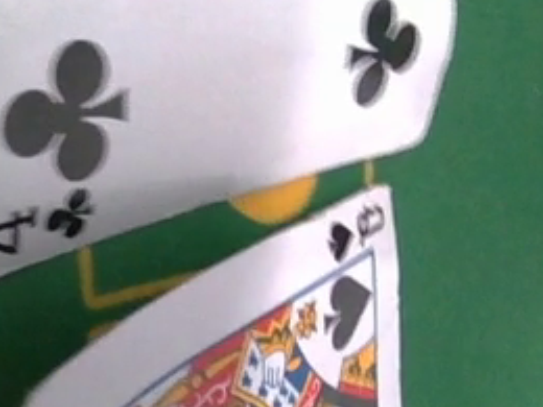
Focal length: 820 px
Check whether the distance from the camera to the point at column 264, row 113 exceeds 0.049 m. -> Yes.
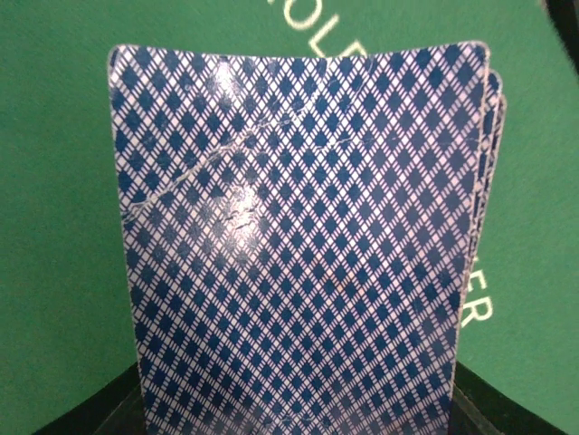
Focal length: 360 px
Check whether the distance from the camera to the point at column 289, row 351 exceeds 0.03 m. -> Yes.
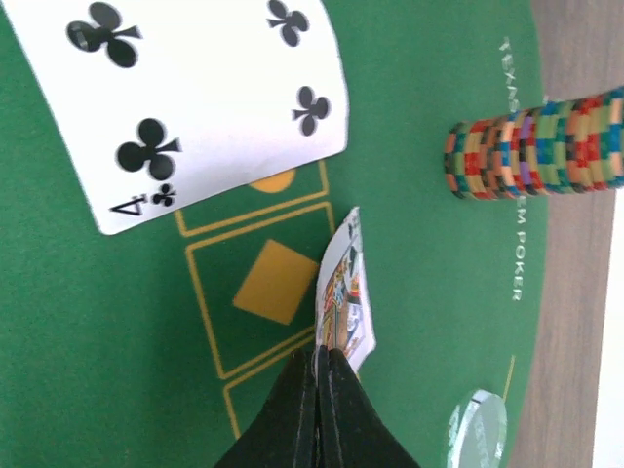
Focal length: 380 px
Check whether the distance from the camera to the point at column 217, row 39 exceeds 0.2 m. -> No.
